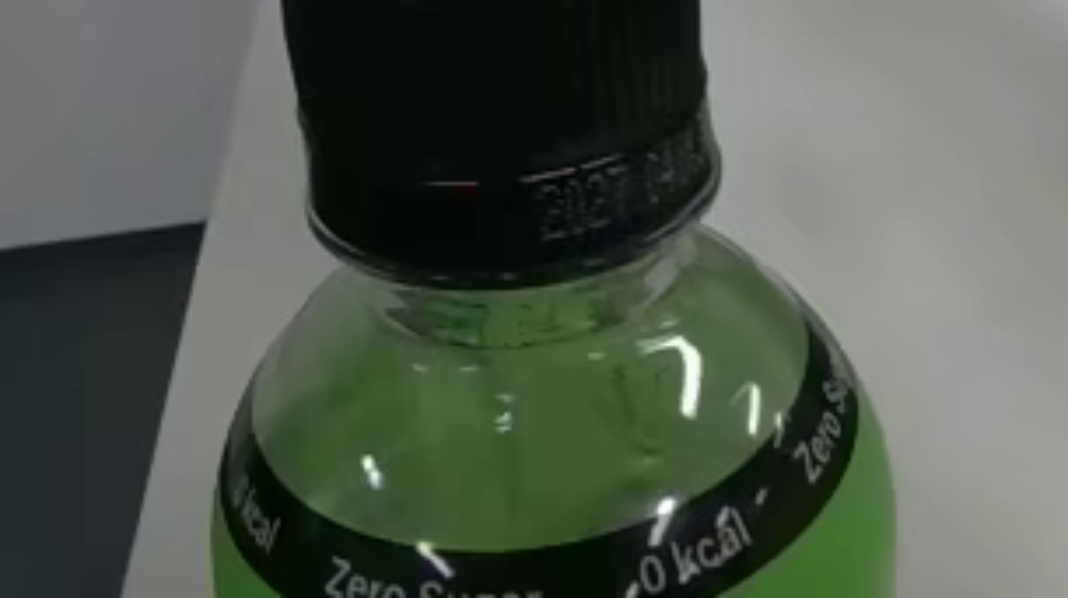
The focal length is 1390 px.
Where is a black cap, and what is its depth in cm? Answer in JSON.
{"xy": [474, 68], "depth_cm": 9.0}
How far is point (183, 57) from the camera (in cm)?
176.7
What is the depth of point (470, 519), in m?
0.102
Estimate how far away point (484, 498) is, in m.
0.102
